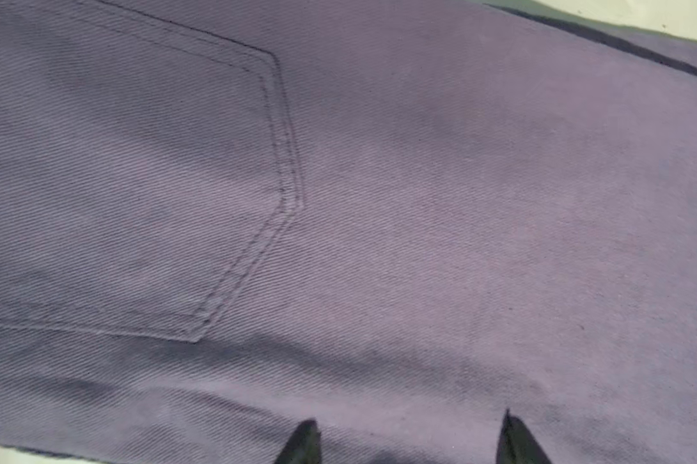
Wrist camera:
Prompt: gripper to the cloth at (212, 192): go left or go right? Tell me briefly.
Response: To grasp the cloth at (212, 192), the jaws have to slide left.

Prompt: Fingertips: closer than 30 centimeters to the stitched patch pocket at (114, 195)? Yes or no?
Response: yes

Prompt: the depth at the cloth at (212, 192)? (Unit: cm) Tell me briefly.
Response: The camera sees the cloth at (212, 192) at a depth of 18.9 centimeters.

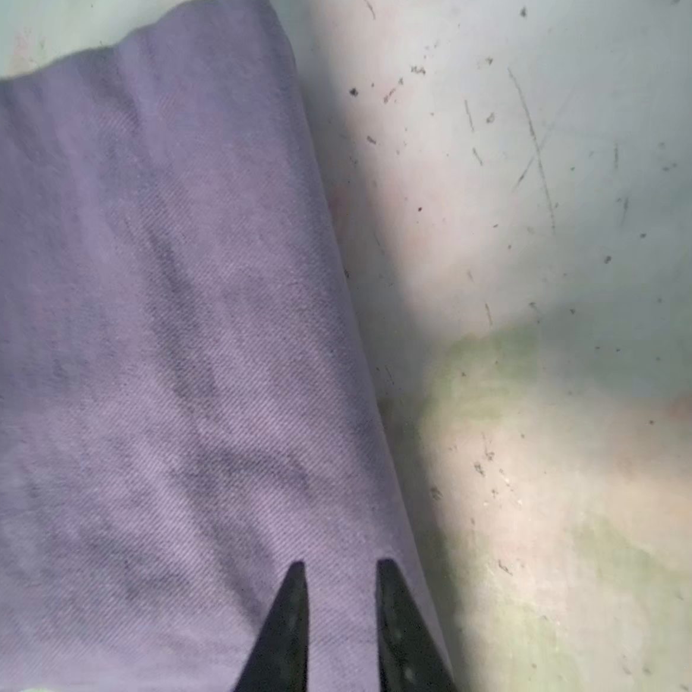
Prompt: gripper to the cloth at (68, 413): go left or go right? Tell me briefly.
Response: To grasp the cloth at (68, 413), the jaws have to slide left.

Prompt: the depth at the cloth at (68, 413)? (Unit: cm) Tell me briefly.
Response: The camera sees the cloth at (68, 413) at a depth of 13.0 centimeters.

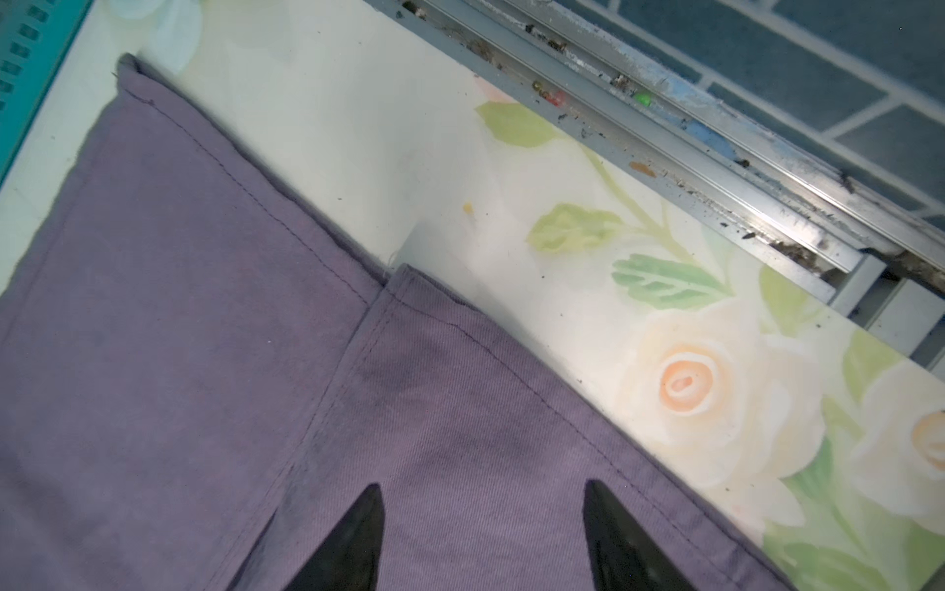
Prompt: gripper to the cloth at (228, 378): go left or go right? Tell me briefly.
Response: To grasp the cloth at (228, 378), the jaws have to slide left.

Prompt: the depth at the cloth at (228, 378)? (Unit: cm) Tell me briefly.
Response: The camera sees the cloth at (228, 378) at a depth of 18.5 centimeters.

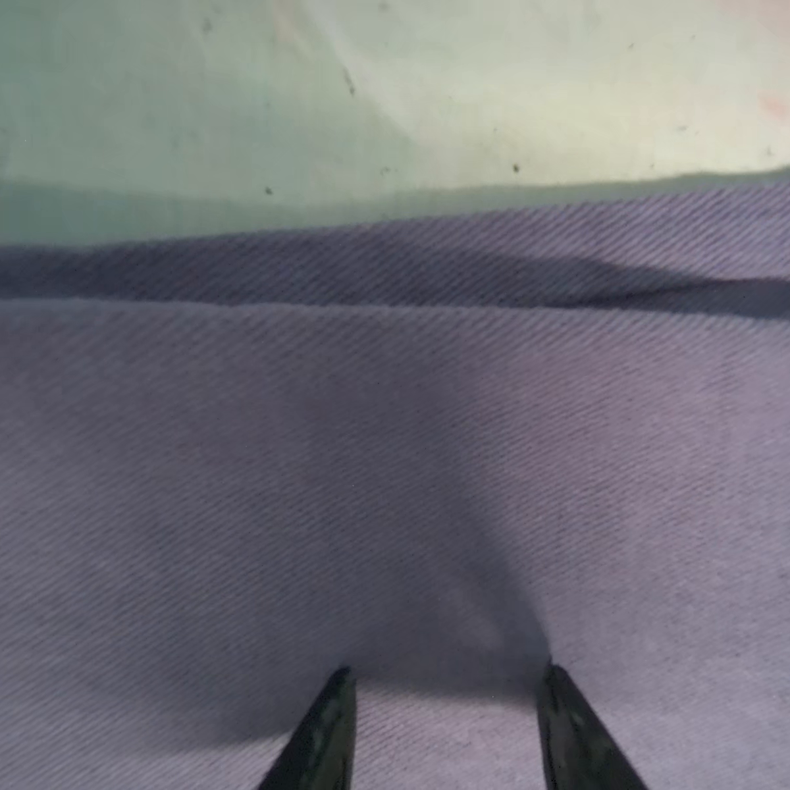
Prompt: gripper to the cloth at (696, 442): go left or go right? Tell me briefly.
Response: To grasp the cloth at (696, 442), the jaws have to slide right.

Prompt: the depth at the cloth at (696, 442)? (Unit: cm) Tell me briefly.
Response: The camera sees the cloth at (696, 442) at a depth of 9.1 centimeters.

